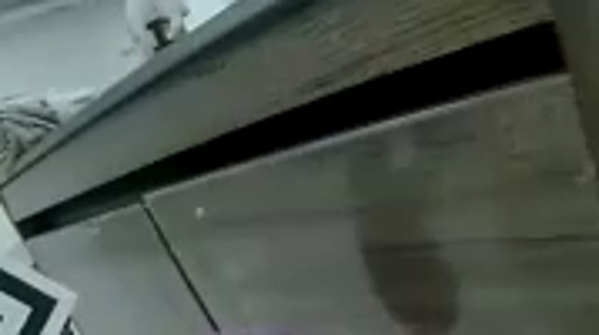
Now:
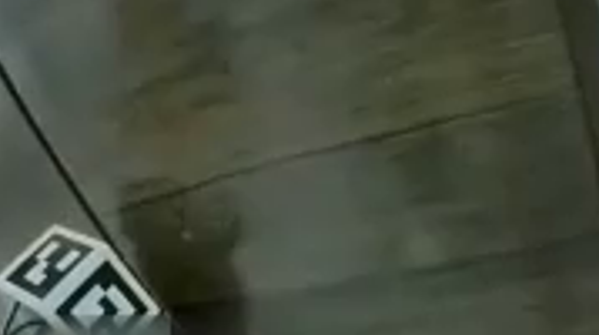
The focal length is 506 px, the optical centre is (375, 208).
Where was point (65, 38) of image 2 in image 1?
[228, 262]
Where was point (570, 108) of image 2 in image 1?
out of view
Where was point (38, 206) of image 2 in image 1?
out of view
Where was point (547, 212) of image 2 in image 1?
out of view
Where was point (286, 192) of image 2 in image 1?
out of view
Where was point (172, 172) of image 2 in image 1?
out of view
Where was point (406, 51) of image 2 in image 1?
out of view
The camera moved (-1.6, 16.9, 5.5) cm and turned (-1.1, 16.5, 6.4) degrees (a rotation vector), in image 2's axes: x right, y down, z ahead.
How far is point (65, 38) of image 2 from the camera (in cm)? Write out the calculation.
Match in image 1: (228, 262)
Lens distortion: too large to triangulate
Depth by eye: about 29.7 cm
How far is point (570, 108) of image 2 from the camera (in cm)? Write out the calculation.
Match in image 1: out of view, so can't triangulate
Depth by eye: about 25.6 cm
